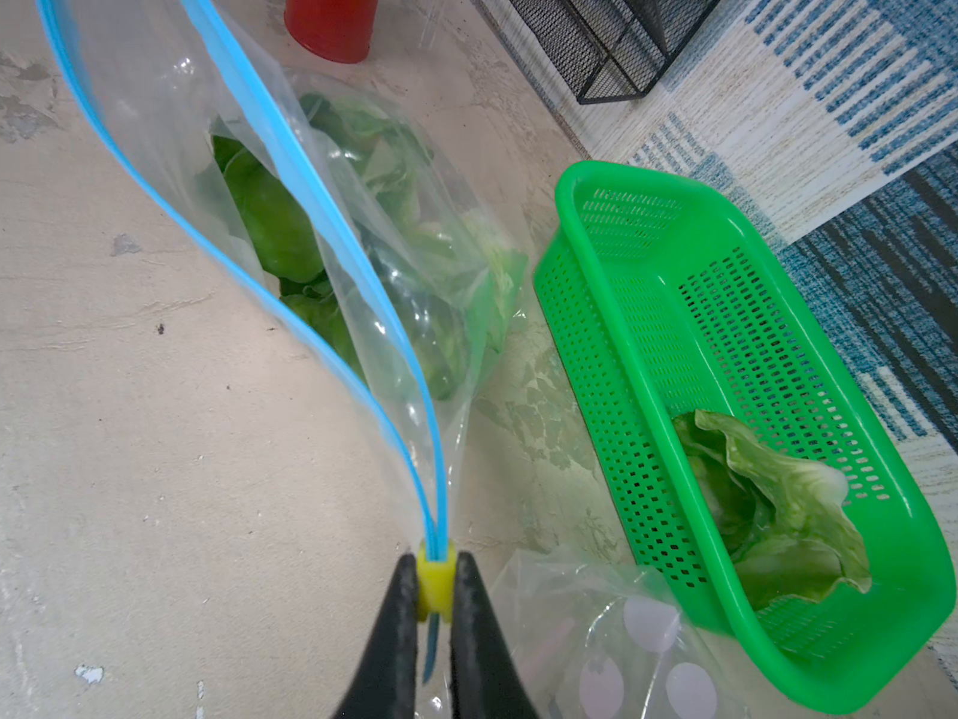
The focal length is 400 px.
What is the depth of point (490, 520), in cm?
28.9
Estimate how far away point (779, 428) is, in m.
0.405
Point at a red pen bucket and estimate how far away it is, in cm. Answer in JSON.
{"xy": [331, 26], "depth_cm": 41.0}
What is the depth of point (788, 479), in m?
0.278
